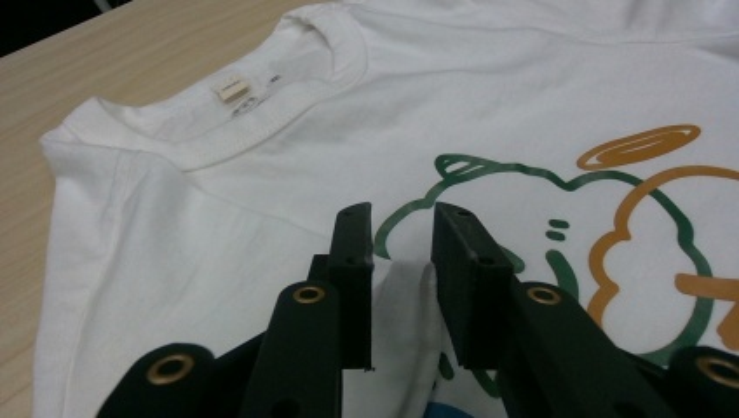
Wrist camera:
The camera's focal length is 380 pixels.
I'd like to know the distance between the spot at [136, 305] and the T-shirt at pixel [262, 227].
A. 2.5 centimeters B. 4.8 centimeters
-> B.
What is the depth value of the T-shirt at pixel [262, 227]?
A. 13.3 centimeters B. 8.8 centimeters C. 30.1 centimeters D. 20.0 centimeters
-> A.
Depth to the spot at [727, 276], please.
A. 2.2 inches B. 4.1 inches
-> B.
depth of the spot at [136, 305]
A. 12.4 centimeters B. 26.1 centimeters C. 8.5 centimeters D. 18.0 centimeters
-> A.
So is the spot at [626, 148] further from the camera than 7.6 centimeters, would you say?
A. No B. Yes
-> B.
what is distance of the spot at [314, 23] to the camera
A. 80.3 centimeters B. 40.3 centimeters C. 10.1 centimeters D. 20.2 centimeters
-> D.
